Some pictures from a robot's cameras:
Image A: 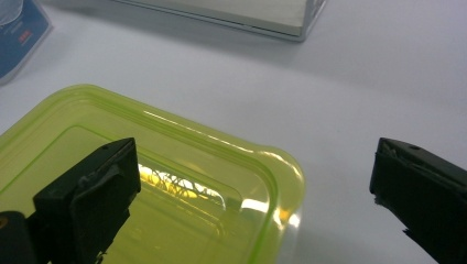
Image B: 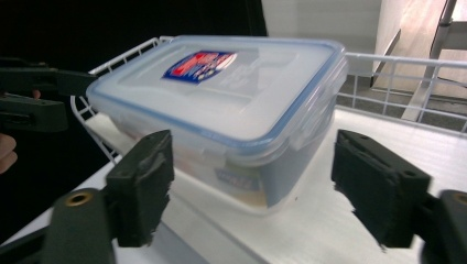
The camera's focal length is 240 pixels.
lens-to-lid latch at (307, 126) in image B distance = 135 mm
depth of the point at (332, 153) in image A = 164 mm
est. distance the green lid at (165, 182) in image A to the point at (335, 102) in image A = 141 mm
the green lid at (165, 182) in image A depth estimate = 162 mm
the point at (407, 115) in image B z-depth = 1266 mm
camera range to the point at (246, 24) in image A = 245 mm
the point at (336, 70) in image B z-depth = 152 mm
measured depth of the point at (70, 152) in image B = 901 mm
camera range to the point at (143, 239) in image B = 70 mm
